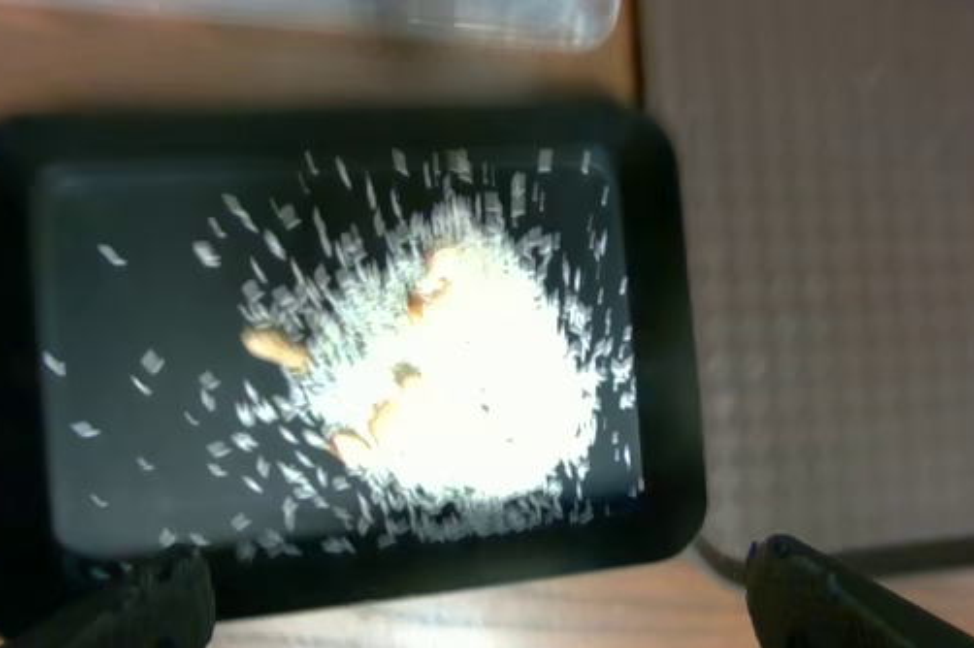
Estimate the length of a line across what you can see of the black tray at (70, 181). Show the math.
Real size ≈ 20.9 cm
Edges: (306, 111), (342, 602)
Size in pixels = √((342 - 306)² + (602 - 111)²) = 492 px
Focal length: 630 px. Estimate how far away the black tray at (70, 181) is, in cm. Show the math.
Distance = focal length × real size / size in pixels = 630 × 20.9 / 492 = 26.8 cm
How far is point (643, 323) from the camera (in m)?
0.288
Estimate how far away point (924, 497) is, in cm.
31.1
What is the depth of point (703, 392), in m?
0.295
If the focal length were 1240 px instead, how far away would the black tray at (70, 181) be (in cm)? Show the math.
Distance = focal length × real size / size in pixels = 1240 × 20.9 / 492 = 52.7 cm
